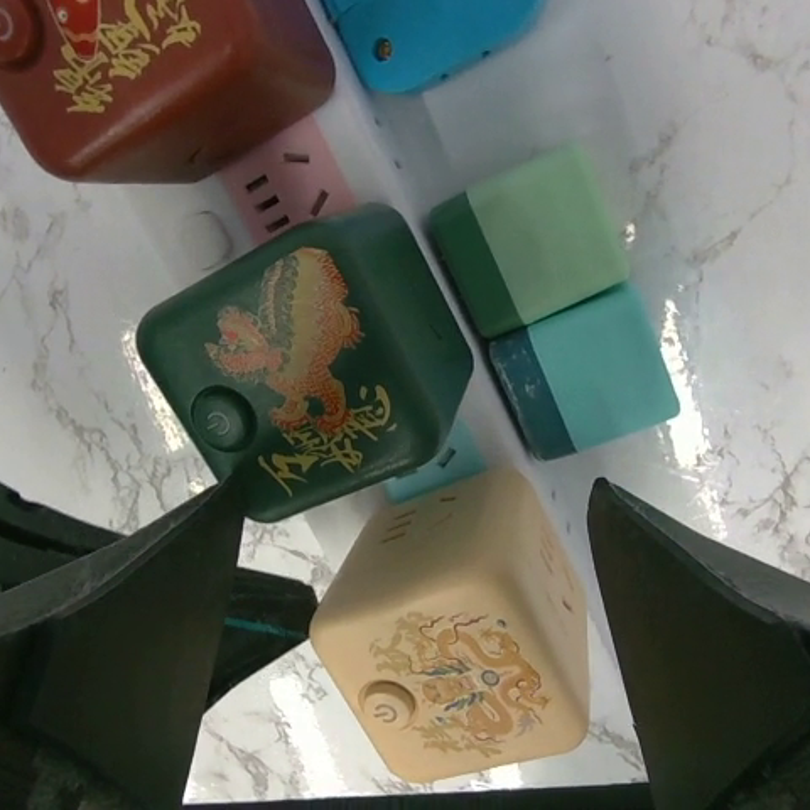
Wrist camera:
Operator: Suppose the image were accidentally flipped horizontally. Would the dark green cube at [314, 363] then show up to the left or right of the pale green block at [554, 240]?
Robot: right
Operator: Which horizontal direction in the image must a gripper holding the dark green cube at [314, 363] go to deliver it to the beige cube plug at [449, 628], right or left?
Robot: right
Operator: Cutting away the image from the bottom up, is the beige cube plug at [449, 628] gone before the pale green block at [554, 240]?
Robot: yes
Operator: With pixel rows counted downward from the top edge, which has the smaller row number, the pale green block at [554, 240] or the beige cube plug at [449, 628]?
Robot: the pale green block
